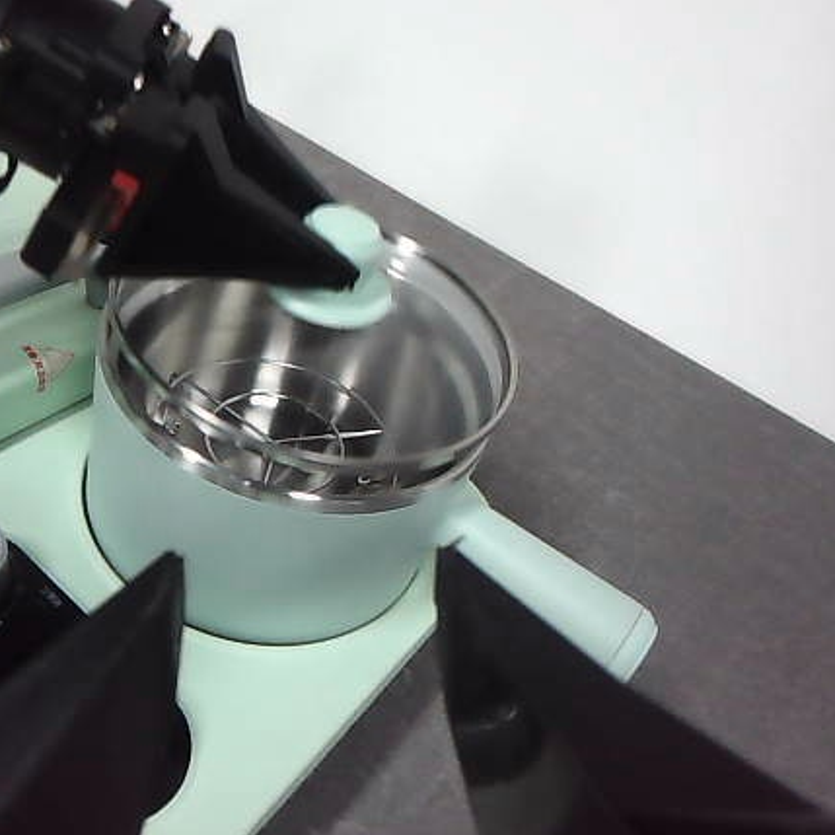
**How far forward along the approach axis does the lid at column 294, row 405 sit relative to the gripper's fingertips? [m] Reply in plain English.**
0.257 metres forward.

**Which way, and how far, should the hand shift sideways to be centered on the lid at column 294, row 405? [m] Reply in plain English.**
Close to 0.006 metres left.

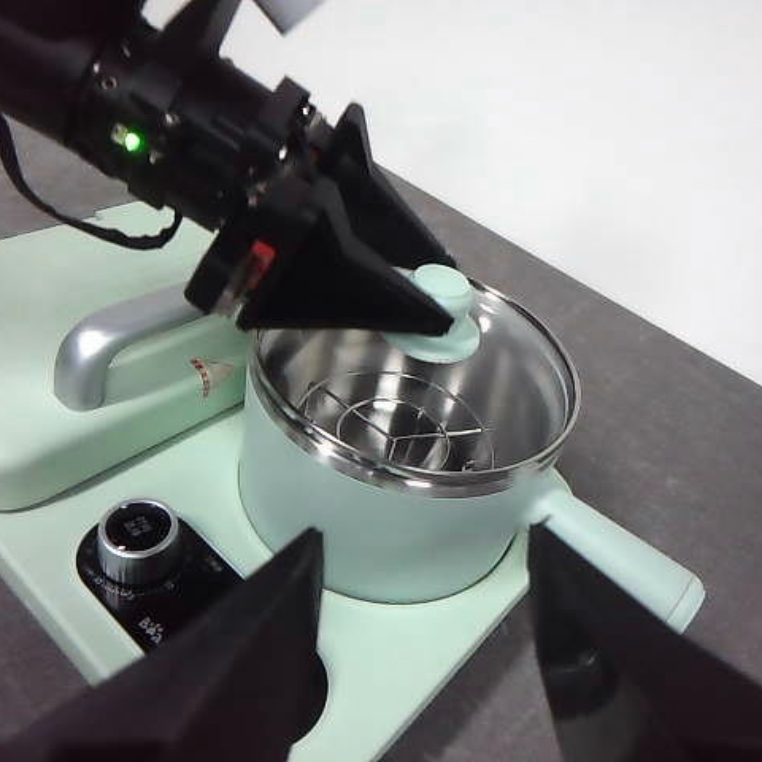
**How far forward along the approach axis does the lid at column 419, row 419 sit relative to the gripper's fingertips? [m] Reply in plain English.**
0.255 metres forward.

